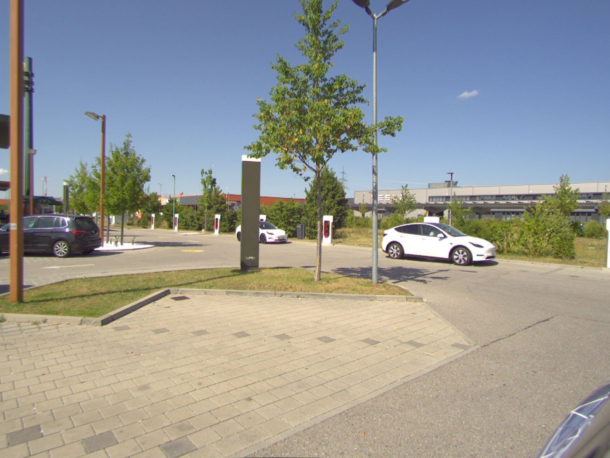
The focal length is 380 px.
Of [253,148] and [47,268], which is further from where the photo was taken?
[47,268]

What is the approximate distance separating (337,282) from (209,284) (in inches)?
114

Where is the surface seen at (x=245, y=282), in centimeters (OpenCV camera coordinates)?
(-132, 114, 831)

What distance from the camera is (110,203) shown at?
675 inches

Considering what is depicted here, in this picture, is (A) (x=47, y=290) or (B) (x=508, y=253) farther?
(B) (x=508, y=253)

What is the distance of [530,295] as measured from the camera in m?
8.40

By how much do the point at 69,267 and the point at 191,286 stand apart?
17.5 ft

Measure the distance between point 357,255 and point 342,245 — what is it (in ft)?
17.4

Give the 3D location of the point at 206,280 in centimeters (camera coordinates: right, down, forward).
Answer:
(-232, 115, 873)

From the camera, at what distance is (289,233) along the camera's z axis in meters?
30.1

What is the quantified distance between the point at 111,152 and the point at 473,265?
1646cm

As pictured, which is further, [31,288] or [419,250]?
[419,250]

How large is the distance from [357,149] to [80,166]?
2378 centimetres

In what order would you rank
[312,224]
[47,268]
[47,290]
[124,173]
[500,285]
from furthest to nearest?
[312,224] → [124,173] → [47,268] → [500,285] → [47,290]

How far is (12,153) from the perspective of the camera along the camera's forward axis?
18.4 ft

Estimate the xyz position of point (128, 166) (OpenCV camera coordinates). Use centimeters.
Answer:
(-831, -283, 1720)

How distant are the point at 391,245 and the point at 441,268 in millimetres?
4465

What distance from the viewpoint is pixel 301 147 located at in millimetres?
8187

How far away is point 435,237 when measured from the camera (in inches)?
630

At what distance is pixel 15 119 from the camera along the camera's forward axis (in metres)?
5.66

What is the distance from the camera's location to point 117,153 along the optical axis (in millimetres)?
16893

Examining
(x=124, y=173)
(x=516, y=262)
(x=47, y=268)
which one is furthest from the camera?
(x=124, y=173)

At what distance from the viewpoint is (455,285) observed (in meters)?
9.42
